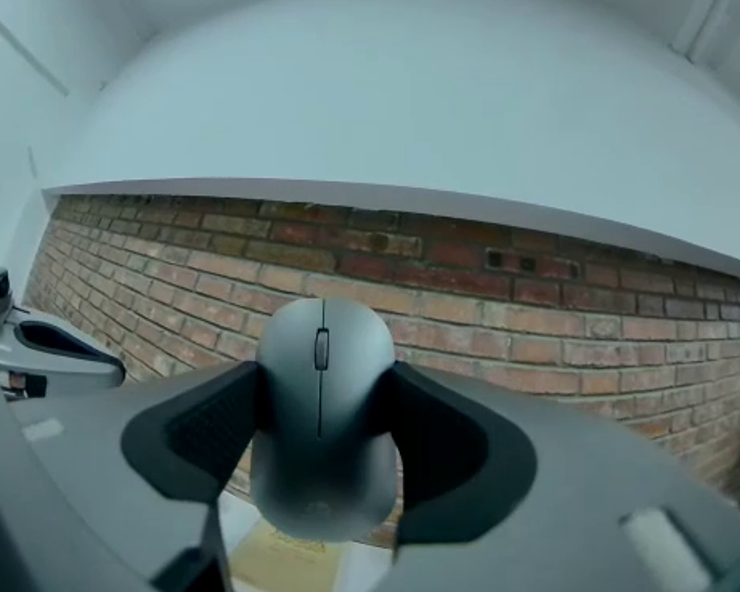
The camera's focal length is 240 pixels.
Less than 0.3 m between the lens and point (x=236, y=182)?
Nope
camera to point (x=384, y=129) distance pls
~0.400 m
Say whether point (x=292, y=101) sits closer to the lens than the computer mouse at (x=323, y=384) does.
Nope
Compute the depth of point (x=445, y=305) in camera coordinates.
~0.478 m
